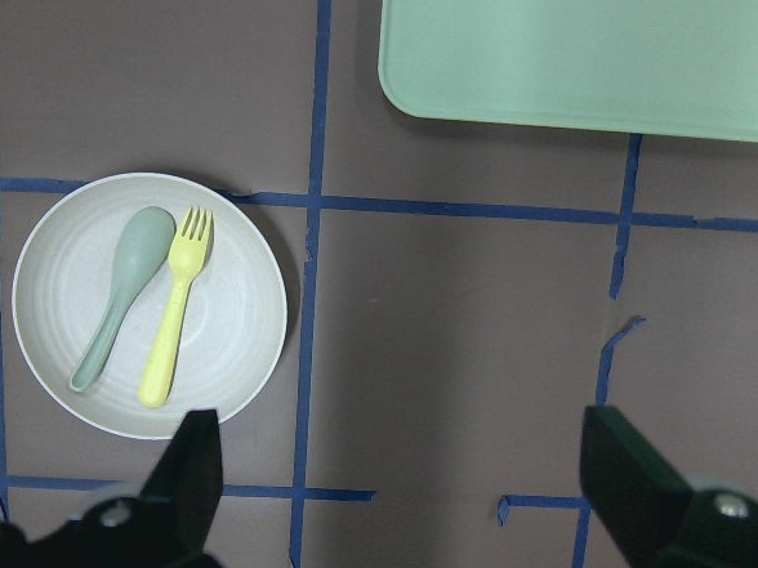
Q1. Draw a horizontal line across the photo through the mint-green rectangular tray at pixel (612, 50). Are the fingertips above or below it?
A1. below

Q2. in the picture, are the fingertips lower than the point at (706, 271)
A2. yes

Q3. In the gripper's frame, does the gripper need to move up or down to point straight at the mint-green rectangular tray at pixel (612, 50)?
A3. up

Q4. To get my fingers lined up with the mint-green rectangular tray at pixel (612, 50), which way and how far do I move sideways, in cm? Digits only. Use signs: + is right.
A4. 16.8

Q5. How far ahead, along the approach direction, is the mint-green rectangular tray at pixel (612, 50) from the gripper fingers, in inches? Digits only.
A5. 12.5

